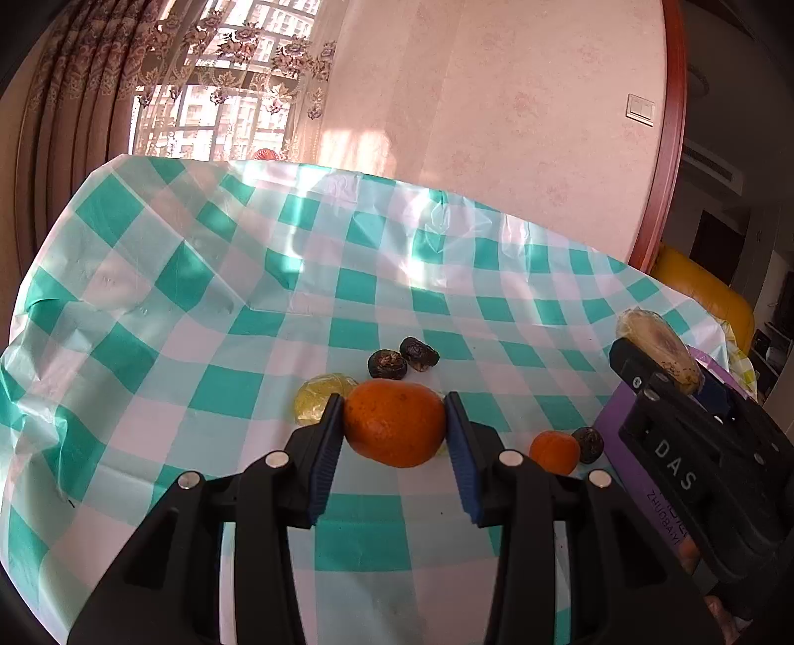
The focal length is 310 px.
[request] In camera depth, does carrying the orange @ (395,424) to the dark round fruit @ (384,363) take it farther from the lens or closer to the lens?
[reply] Farther
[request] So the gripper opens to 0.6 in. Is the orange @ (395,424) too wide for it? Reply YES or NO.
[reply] YES
